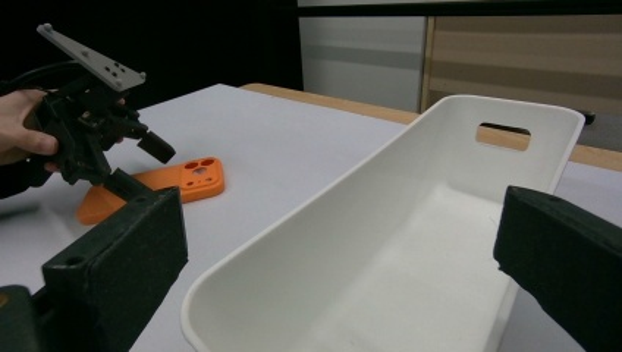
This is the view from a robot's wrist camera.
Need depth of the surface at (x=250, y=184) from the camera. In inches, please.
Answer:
Maybe 14 in.
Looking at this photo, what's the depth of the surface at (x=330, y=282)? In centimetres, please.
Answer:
20 cm, roughly.
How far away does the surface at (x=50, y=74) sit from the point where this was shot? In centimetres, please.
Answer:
The camera is 28 cm from the surface at (x=50, y=74).
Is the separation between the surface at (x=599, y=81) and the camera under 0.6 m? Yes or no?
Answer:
no
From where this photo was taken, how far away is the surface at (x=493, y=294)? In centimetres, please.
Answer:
The surface at (x=493, y=294) sits about 21 cm away.
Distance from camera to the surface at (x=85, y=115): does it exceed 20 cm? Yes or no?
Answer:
yes
